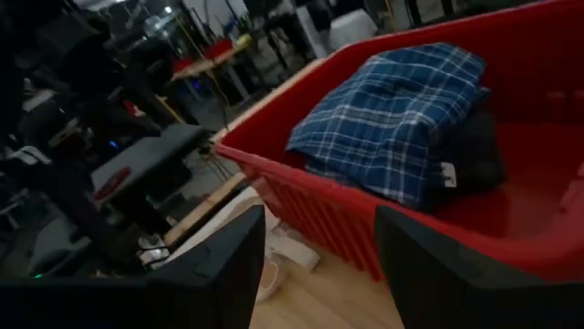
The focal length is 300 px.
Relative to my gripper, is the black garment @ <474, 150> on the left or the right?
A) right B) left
A
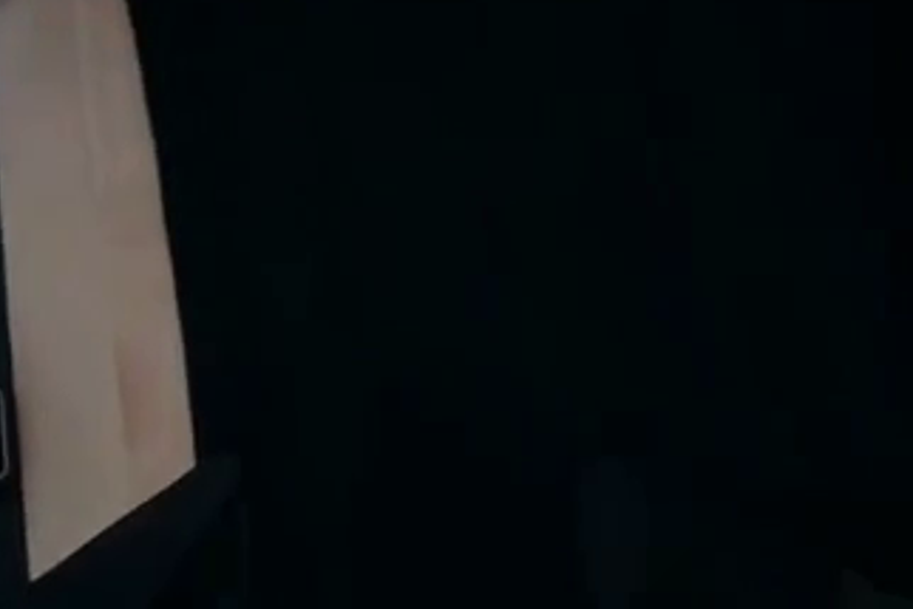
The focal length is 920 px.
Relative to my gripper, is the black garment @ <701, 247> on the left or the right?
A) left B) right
B
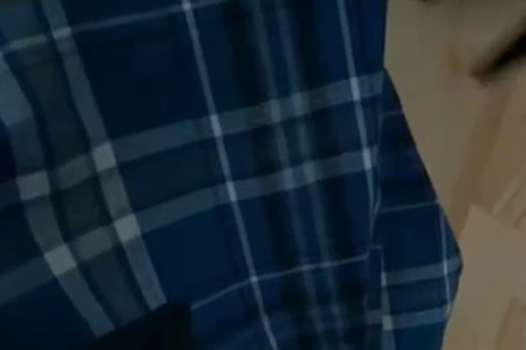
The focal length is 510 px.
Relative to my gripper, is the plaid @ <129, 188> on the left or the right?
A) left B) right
A
